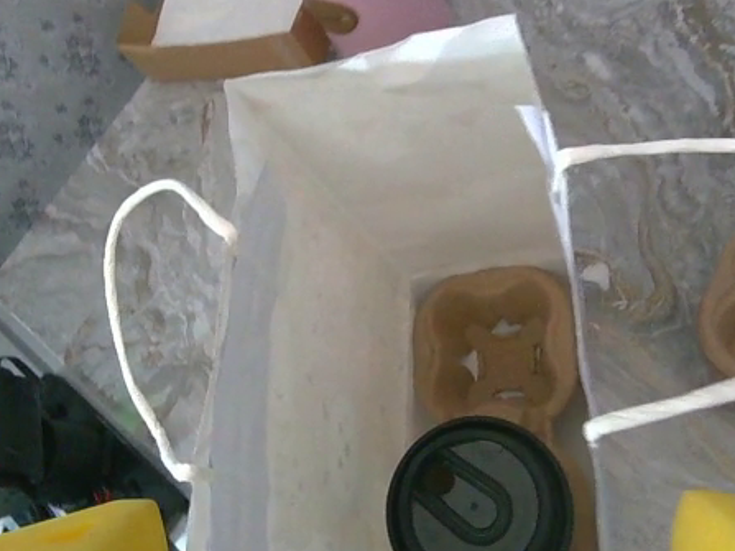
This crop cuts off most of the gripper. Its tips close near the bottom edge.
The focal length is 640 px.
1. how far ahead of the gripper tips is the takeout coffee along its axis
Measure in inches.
5.9
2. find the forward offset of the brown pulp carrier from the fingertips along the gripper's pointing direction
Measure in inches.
12.6
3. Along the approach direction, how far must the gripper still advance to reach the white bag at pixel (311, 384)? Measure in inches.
6.8
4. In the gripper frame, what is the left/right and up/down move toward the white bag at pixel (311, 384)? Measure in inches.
1.8 to the left / 3.6 down
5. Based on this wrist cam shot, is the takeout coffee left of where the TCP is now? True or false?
False.
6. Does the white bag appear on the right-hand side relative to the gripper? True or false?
False.
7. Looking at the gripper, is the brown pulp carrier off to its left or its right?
right
